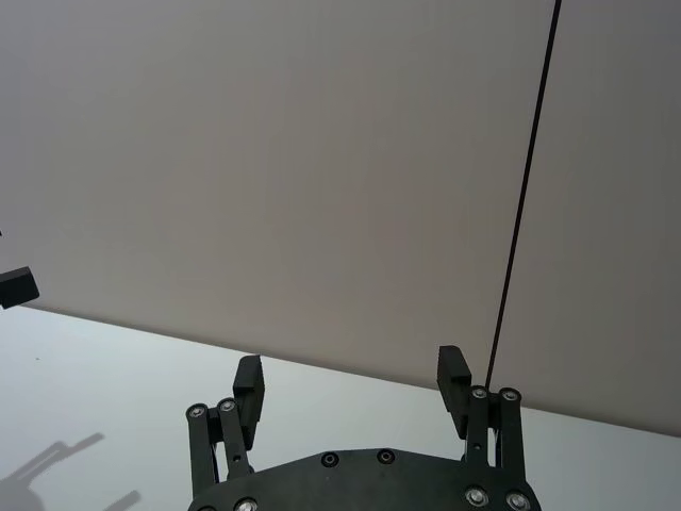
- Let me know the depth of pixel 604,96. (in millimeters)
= 306
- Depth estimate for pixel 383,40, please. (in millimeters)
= 338
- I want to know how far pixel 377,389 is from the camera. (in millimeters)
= 450
